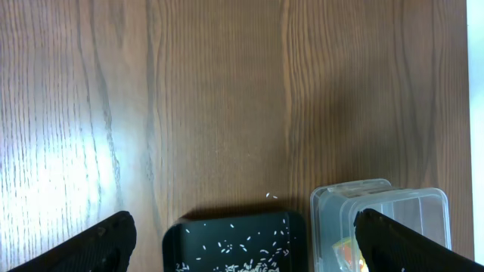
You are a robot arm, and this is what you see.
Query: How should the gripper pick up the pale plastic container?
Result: Grip one of its walls gently and keep it level so the plastic doesn't bend and nothing inside spills.
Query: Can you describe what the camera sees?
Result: The camera looks down at a brown wood-grain surface with a bright patch of glare on the left. Near the bottom are a black tray-like object with pale specks and, to its right, a pale, see-through-looking plastic container. The dark tips of a gripper show at the lower left and lower right.
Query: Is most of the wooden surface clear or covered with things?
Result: Most of the wooden surface is clear.
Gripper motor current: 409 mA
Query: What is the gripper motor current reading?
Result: The gripper motor current is 409 mA.
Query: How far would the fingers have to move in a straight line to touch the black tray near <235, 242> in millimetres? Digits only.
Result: 281
